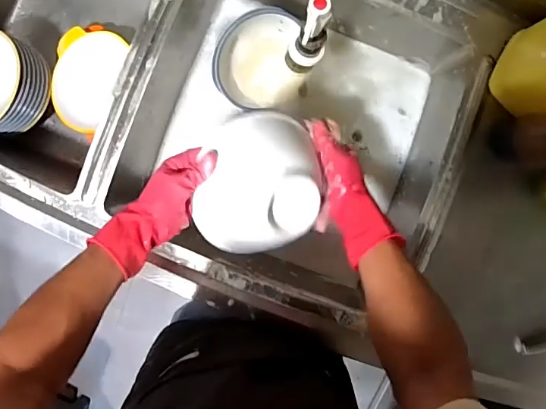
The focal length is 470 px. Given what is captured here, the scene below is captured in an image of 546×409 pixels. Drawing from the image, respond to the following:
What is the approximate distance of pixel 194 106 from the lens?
880 millimetres

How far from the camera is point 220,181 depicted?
564 millimetres

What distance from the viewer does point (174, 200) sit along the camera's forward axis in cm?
53.5

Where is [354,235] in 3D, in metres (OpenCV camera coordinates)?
(0.104, 0.040, 0.591)

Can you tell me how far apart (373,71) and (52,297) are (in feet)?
2.368

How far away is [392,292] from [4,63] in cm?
74.3

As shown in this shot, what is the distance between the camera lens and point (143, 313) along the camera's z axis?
1.450 metres

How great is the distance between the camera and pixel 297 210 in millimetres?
573

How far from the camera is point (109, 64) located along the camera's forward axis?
0.819m

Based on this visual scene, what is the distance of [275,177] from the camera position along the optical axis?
21.71 inches

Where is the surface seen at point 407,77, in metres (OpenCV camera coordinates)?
(0.273, -0.252, 0.889)

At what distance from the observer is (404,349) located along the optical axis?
1.511ft

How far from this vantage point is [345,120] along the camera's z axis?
88.9 cm

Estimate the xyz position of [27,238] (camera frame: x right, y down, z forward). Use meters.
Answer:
(-0.866, 0.133, 1.494)

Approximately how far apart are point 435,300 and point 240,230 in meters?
0.256
